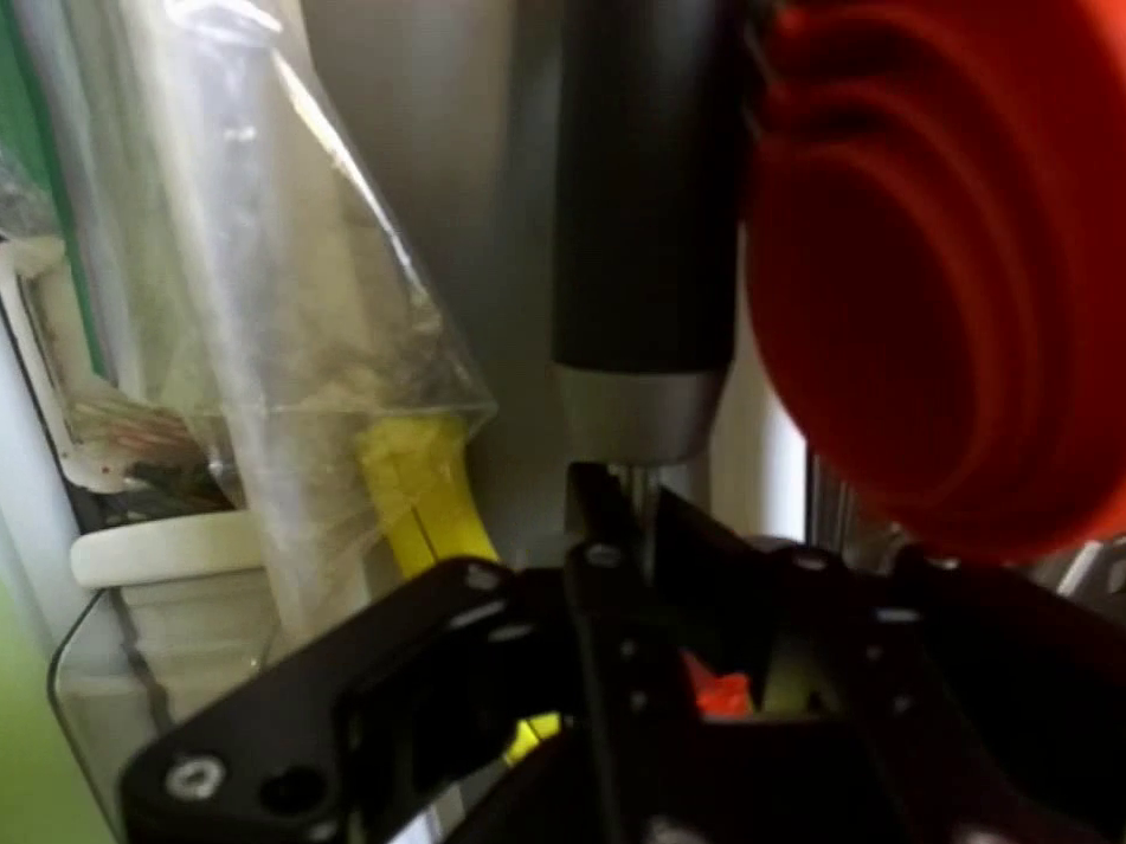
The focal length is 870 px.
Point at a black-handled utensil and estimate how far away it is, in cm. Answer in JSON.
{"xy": [647, 201], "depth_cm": 13.0}
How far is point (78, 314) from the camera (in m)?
0.208
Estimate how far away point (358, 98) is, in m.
0.174
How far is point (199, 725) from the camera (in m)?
0.092
